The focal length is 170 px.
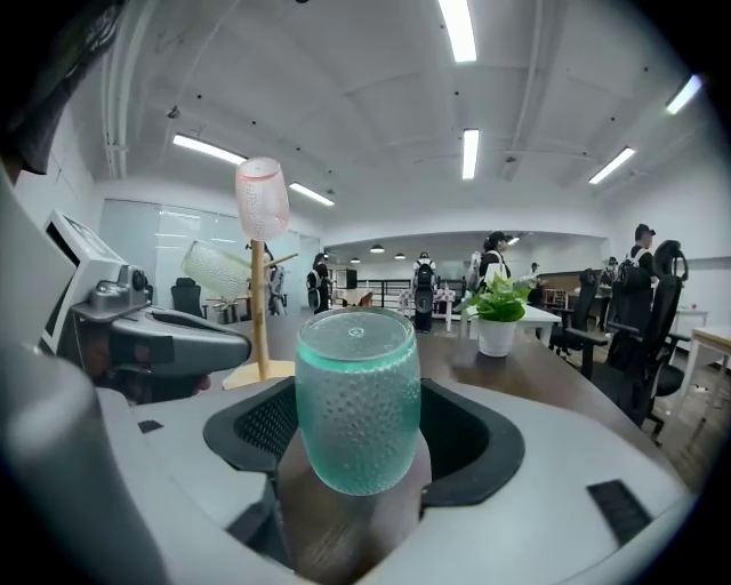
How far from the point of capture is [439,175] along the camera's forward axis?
347.0 centimetres

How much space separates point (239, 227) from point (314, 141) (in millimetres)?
2313

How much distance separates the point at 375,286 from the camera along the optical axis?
522.1cm

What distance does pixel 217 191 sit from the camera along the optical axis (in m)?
2.52

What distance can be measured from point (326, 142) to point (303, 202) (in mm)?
2109

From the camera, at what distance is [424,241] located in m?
5.38

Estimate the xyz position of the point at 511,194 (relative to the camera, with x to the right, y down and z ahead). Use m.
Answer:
(3.408, -2.279, 2.913)

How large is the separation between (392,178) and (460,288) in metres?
3.61

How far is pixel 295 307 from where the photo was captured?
4468 millimetres

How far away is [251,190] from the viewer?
163mm

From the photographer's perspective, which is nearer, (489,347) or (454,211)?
(489,347)

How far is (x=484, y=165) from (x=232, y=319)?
5838 millimetres

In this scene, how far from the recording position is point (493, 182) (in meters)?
3.03

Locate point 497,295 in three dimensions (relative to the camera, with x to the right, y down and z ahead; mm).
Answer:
(336, 4, 368)

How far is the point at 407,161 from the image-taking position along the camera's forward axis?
316.9 centimetres

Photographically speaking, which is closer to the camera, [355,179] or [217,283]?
[217,283]

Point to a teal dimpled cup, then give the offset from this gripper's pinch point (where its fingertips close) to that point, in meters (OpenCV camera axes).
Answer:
(356, 400), offset (0.005, -0.008, -0.040)

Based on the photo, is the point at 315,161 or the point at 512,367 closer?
the point at 512,367
